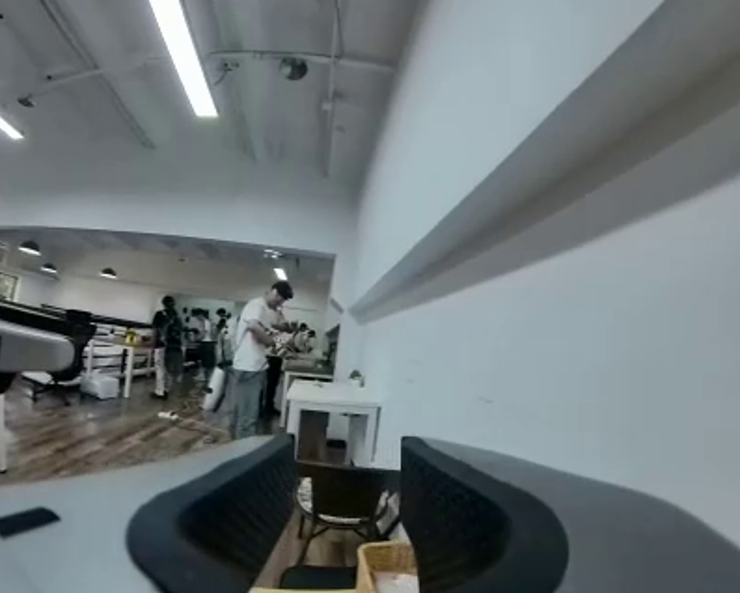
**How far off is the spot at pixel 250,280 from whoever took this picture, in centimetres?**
401.0 centimetres

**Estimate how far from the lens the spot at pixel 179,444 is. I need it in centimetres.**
204.0 centimetres

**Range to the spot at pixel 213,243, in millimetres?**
2925 millimetres

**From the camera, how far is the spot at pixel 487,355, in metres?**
0.761 metres

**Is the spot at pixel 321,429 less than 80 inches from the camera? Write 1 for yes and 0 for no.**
0

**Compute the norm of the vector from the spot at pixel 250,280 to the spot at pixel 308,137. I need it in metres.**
2.255 metres

